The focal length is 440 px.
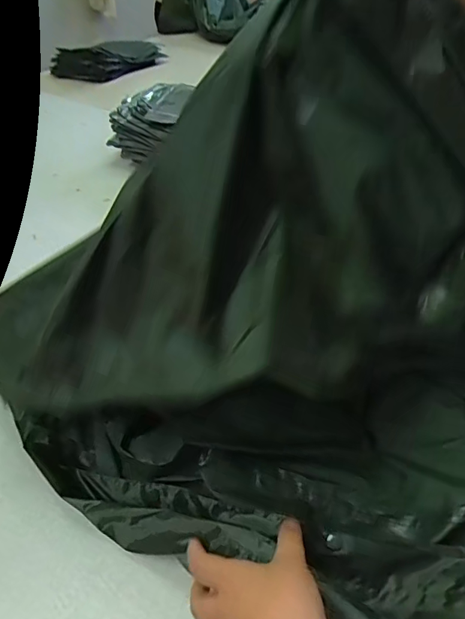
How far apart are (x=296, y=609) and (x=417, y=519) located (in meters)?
0.19

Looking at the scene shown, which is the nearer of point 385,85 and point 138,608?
point 385,85

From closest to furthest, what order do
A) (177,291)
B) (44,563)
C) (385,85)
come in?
1. (385,85)
2. (177,291)
3. (44,563)

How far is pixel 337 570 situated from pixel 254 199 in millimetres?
327

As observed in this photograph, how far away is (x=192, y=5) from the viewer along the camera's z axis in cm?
185.3

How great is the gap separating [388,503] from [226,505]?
0.17 meters

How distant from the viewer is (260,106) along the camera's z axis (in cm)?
34.7

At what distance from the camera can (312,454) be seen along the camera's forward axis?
48.4cm

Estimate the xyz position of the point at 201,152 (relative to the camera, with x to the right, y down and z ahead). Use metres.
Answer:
(-0.027, -0.136, 0.377)

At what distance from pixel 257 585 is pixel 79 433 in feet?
1.01

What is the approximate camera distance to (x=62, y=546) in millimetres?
449

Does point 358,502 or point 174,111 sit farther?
point 174,111

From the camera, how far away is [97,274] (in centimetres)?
41.5

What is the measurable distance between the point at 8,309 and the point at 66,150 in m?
0.72

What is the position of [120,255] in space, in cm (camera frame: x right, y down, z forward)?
(-10.5, -5.0, 40.5)

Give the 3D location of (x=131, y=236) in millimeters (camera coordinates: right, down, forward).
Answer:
(-92, -67, 397)

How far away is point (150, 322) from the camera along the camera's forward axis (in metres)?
0.40

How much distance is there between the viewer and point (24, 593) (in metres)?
0.42

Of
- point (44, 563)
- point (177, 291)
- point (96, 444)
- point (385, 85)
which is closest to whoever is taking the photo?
point (385, 85)

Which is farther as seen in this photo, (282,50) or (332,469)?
(332,469)

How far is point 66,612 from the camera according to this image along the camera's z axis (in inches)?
16.10

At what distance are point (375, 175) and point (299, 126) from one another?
0.07 meters

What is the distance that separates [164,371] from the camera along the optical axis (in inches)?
14.97
